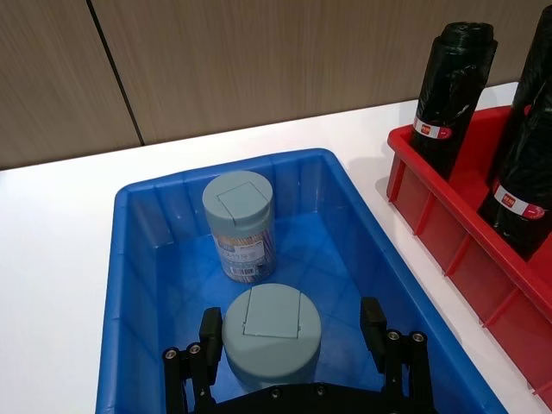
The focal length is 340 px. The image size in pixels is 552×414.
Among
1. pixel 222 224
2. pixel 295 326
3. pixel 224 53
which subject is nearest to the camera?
pixel 295 326

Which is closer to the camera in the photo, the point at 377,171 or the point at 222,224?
the point at 222,224

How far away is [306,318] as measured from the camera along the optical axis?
166 mm

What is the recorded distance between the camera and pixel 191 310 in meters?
0.250

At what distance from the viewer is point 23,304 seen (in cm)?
26.1

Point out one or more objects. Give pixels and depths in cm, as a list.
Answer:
- cotton swabs [272, 335]: 16.3 cm
- blue box [139, 260]: 23.5 cm

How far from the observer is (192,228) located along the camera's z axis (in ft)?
0.951

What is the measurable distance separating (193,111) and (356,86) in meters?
0.215

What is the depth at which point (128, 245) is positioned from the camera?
219 mm

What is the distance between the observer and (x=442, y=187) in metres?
0.248

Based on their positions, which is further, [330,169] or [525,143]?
[330,169]

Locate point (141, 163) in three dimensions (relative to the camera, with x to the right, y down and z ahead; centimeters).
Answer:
(-15.5, -4.4, 38.7)

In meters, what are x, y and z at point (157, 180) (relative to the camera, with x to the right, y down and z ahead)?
(-0.090, -0.016, 0.255)

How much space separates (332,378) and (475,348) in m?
0.103

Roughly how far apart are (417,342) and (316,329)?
0.045 metres

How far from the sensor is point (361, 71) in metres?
0.436

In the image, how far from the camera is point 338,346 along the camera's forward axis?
23.0cm

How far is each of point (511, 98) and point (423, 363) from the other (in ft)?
1.581
